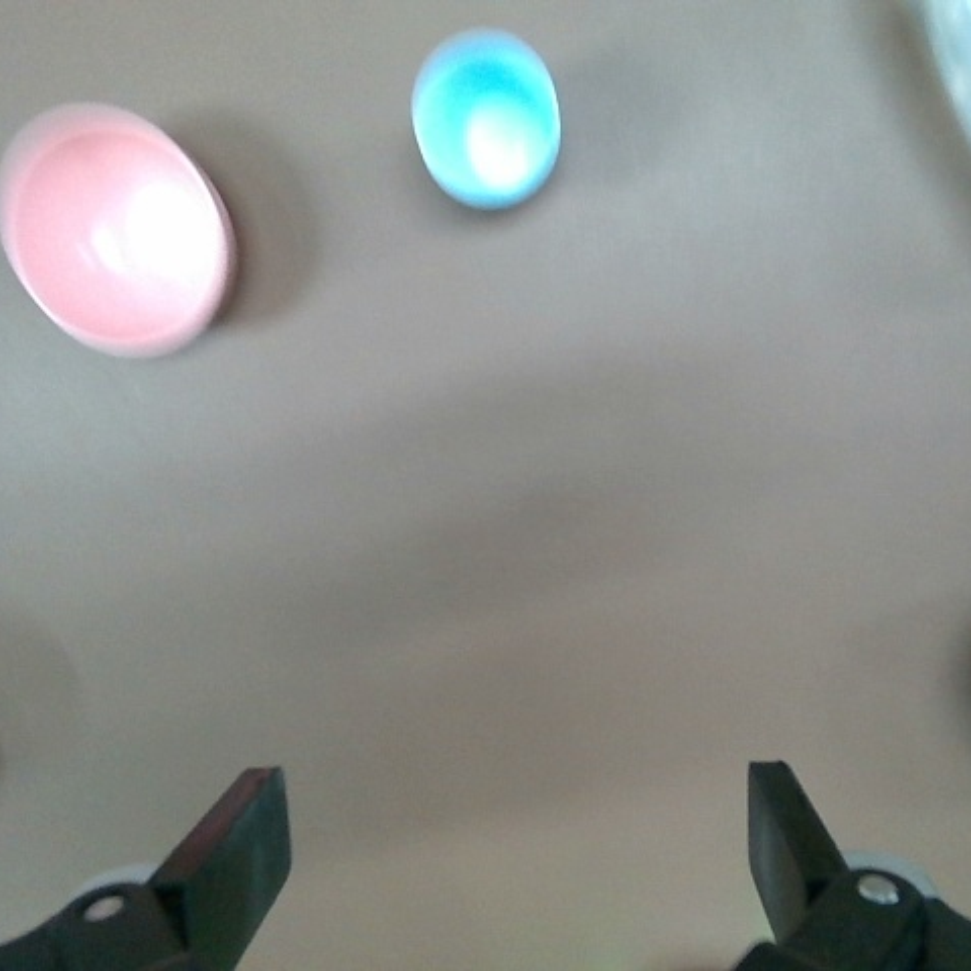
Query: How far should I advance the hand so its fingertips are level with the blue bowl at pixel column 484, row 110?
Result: 13.3 inches
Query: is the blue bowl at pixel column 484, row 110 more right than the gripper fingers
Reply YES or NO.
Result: NO
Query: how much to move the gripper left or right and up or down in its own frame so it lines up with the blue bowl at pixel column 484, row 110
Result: left 1.6 inches, then up 9.9 inches
